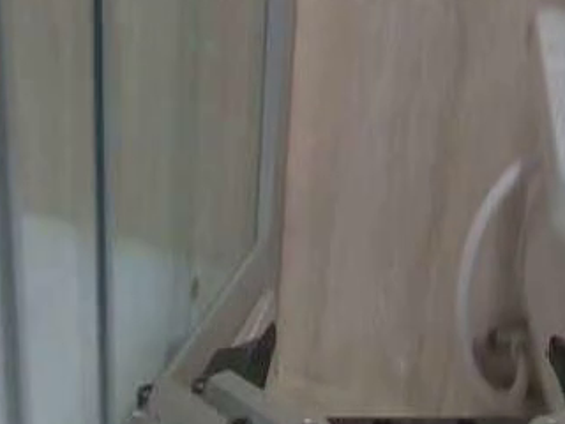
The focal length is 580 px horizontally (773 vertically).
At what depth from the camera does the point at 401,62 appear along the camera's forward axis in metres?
0.701

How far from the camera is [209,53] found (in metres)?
0.680

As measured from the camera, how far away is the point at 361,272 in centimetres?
76.9

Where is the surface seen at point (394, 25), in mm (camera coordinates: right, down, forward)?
(137, -174, 696)

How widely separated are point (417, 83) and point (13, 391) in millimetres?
482

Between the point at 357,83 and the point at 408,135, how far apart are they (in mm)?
81

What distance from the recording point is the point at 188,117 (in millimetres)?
648

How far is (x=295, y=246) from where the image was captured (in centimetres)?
78.3

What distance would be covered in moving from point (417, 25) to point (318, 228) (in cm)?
23.7

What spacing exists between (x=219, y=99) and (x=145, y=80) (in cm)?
16.2

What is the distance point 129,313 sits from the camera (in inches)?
23.80

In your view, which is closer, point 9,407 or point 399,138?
point 9,407

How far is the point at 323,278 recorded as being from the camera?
780 mm

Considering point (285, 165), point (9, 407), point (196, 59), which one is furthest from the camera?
point (285, 165)

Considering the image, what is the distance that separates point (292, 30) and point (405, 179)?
0.203 m

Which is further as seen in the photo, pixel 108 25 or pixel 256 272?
pixel 256 272

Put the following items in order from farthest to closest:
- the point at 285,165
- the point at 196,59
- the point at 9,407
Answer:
the point at 285,165 > the point at 196,59 > the point at 9,407

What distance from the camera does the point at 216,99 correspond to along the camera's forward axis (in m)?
0.707

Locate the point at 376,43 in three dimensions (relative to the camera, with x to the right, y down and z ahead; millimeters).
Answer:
(116, -159, 706)

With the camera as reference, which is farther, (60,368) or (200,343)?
(200,343)

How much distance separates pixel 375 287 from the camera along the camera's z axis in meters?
0.785

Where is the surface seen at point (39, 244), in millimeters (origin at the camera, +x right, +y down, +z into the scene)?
(-175, 17, 462)

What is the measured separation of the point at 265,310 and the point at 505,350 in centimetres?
34.0
